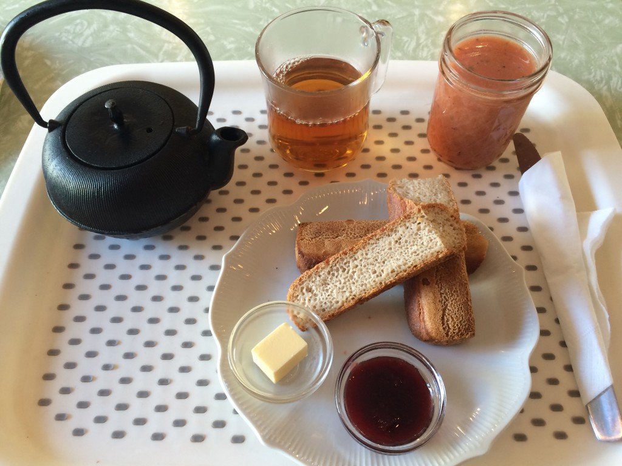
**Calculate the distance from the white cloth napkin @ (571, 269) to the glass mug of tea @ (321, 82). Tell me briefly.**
Just about 190 millimeters.

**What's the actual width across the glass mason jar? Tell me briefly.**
About 59 millimeters, judging by the image.

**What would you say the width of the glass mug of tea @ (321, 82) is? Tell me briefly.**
Around 74 millimeters across.

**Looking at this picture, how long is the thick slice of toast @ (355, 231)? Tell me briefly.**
Roughly 114 millimeters at its longest.

